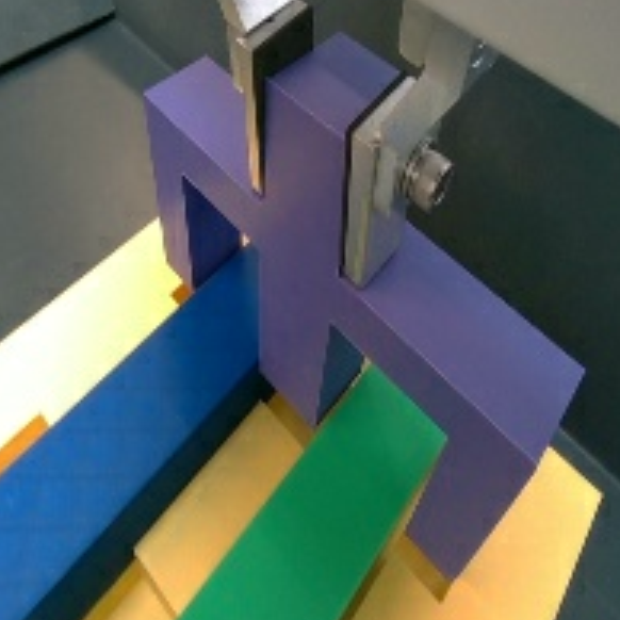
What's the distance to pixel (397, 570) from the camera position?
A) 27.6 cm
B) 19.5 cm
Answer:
B
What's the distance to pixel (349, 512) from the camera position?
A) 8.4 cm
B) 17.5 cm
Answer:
B
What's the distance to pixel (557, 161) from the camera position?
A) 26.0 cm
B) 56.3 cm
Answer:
A
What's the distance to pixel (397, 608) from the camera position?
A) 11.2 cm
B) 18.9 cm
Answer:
B
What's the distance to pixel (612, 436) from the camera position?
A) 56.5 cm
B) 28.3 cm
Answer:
B
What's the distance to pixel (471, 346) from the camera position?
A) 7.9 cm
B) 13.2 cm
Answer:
B
